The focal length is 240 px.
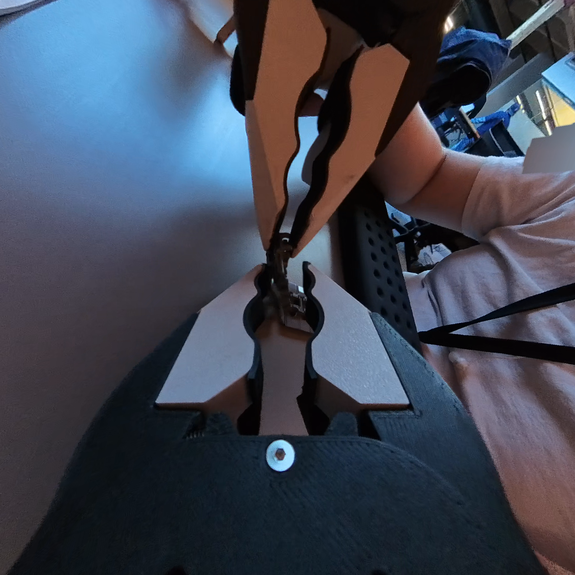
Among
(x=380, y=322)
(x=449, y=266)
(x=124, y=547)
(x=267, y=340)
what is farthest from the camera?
(x=449, y=266)

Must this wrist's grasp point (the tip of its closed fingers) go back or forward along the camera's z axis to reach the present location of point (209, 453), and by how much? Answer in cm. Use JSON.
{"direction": "back", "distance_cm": 10.2}

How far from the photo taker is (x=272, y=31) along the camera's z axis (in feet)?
0.31

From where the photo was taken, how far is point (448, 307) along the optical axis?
306 millimetres

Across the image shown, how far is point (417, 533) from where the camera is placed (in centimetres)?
4.0

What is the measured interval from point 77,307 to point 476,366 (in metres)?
0.34

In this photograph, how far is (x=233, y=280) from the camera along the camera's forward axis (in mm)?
162

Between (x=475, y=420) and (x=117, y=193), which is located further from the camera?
(x=475, y=420)

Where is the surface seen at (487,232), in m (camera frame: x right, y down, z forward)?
(0.281, -0.077, 0.339)

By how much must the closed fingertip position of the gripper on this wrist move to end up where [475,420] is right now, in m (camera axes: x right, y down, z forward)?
(0.188, 0.147, 0.088)

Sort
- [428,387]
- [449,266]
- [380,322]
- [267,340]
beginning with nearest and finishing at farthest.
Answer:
[428,387] → [380,322] → [267,340] → [449,266]

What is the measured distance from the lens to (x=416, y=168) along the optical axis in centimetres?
31.7

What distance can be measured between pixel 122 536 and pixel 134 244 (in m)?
0.12

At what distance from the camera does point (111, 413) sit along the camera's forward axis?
0.06 meters

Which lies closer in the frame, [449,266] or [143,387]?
[143,387]

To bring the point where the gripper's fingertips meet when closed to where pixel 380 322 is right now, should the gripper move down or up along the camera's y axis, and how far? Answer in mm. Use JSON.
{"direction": "down", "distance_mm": 28}

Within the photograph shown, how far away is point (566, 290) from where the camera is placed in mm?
230

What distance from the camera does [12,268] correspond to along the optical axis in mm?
97

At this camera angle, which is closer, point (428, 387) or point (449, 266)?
point (428, 387)

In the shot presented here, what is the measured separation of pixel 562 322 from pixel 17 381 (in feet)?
1.26

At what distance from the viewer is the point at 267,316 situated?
0.551ft

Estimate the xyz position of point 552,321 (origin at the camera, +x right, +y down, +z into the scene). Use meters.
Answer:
(0.257, 0.033, 0.233)

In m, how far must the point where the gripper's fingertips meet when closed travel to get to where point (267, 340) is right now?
0.05

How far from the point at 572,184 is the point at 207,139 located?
0.40 m

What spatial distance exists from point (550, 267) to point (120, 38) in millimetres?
442

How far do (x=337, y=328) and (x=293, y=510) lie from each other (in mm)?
54

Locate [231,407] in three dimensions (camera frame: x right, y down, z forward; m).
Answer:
(-0.016, 0.035, 0.070)
